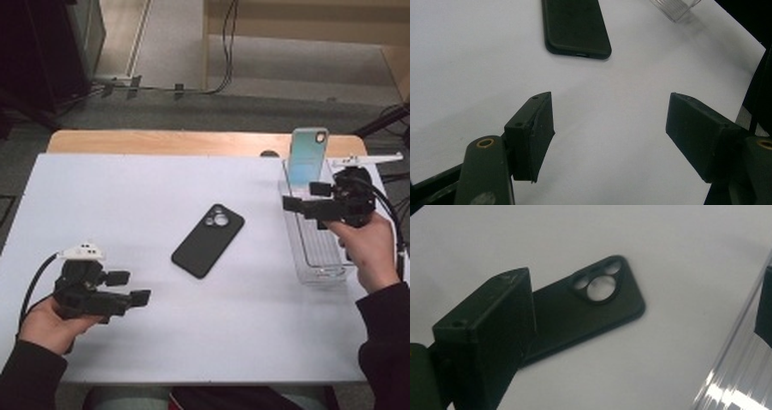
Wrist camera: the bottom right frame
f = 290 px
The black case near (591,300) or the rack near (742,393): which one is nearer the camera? The rack
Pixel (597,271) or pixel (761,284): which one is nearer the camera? Pixel (761,284)
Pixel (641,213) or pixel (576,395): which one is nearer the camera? Pixel (576,395)
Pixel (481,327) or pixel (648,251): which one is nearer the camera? Pixel (481,327)
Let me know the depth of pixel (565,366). 26.6 centimetres
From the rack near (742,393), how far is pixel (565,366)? 14.8 centimetres
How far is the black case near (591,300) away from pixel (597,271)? 3.4 centimetres
